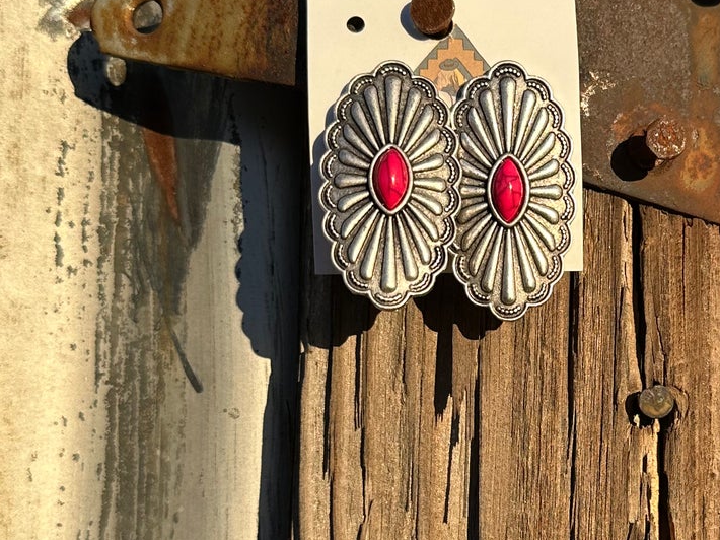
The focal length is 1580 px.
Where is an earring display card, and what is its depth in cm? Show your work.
Pixel: (445, 63)
Opposite edges: (309, 56), (575, 56)
Size in the image = 575 - 309 = 266 px
Actual size ≈ 5.3 cm
Distance = focal length · actual size / size in the image = 1580 · 5.3 / 266 = 31.5 cm
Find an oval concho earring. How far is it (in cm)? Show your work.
Pixel: (510, 191)
Opposite edges: (510, 61), (512, 316)
Size in the image = √((512 - 510)² + (316 - 61)²) = 255 px
Actual size ≈ 4.9 cm
Distance = focal length · actual size / size in the image = 1580 · 4.9 / 255 = 30.4 cm
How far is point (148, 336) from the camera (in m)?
0.331
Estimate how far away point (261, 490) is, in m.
0.337
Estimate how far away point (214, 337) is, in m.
0.333
